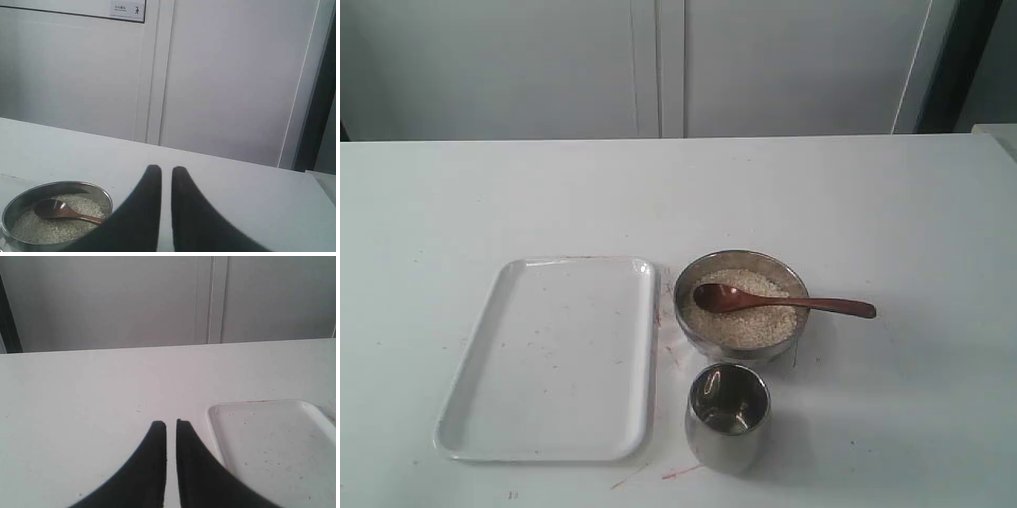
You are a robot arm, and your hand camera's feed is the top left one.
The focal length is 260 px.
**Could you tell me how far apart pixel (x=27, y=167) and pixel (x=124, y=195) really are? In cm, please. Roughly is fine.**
23 cm

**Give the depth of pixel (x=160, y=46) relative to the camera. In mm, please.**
1023 mm

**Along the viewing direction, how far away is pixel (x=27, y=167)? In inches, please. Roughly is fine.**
22 in

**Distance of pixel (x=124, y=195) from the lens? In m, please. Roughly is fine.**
0.50 m

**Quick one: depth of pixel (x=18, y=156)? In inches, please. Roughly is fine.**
24 in

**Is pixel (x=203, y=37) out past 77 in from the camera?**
no

